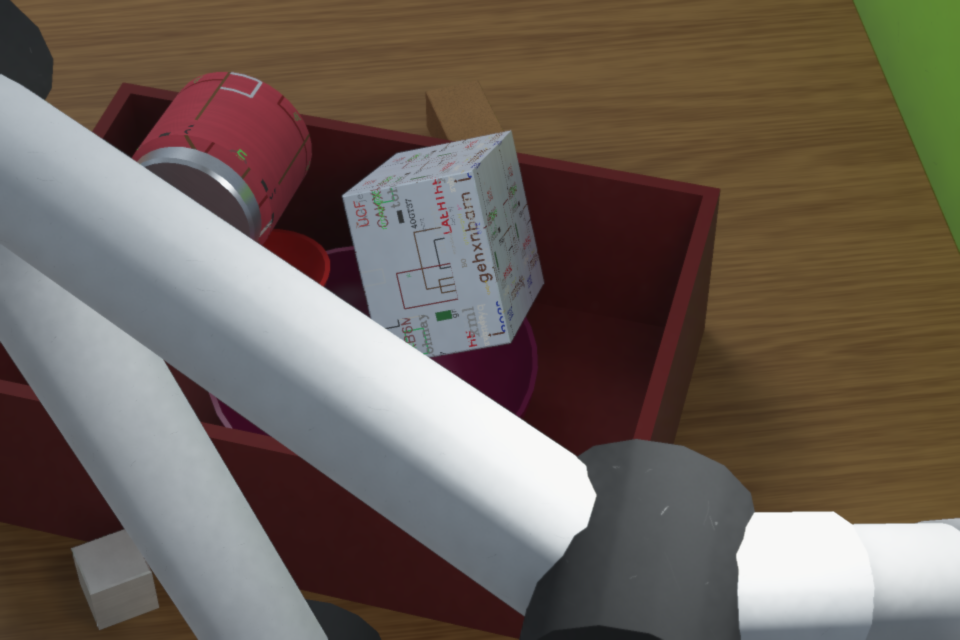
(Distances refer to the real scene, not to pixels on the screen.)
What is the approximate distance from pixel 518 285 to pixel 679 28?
0.436 metres

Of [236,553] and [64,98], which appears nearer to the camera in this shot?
[236,553]

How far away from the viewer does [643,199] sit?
3.829 feet

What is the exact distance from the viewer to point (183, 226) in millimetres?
650

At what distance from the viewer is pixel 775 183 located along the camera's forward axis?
1.337 meters

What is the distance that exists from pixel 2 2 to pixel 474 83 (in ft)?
2.224

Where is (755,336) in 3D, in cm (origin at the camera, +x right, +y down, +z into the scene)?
(17.4, 1.0, 123.8)

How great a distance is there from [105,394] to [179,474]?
0.056 metres

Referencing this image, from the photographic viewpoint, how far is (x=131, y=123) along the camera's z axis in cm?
123.1

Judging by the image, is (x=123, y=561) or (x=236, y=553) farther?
(x=123, y=561)

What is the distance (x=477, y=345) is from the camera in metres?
1.035

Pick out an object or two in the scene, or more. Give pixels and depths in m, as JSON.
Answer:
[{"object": "jar", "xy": [231, 150], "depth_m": 1.100}, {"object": "cube", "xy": [115, 579], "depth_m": 1.066}]

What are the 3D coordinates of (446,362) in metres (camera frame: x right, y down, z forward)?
(-0.021, 0.026, 1.207)

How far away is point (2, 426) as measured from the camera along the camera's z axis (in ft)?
3.506

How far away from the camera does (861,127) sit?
54.23 inches

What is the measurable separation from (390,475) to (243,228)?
516 mm

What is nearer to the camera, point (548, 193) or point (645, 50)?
point (548, 193)

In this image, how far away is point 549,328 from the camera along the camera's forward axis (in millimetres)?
1240
